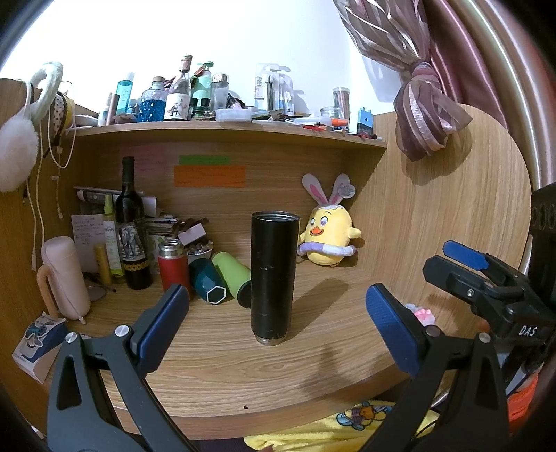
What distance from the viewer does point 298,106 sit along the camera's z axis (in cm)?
61.3

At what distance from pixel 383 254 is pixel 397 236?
71 mm

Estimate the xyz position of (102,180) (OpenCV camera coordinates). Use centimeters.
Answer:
(-52.0, -13.2, 46.7)

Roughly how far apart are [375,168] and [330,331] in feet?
1.391

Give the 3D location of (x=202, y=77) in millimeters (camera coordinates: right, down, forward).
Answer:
(-194, -382, 430)

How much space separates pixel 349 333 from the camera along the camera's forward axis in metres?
0.337

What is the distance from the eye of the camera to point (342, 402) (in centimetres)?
20.0

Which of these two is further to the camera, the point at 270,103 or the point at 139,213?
the point at 270,103

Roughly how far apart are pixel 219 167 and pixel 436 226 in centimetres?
56.7

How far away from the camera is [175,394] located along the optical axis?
7.34 inches

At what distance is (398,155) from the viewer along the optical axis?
17.16 inches

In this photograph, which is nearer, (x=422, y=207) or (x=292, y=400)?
(x=292, y=400)

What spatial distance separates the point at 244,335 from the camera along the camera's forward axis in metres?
0.326

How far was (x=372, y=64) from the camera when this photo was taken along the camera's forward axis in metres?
0.508

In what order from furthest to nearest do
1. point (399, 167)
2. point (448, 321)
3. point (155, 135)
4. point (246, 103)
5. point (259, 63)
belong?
point (246, 103) > point (259, 63) > point (399, 167) > point (155, 135) > point (448, 321)

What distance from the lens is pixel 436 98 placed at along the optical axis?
24.3cm

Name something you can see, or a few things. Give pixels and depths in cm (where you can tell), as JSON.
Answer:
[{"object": "pink case", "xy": [64, 278]}, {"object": "green tumbler", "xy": [230, 278], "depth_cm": 42.2}, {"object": "yellow chick plush", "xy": [328, 236], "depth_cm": 57.1}, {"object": "black cup", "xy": [273, 278], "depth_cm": 27.2}, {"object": "desk", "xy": [215, 375], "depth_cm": 23.4}, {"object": "red flask", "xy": [174, 268], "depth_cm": 35.9}]

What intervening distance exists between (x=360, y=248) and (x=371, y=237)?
0.207 ft
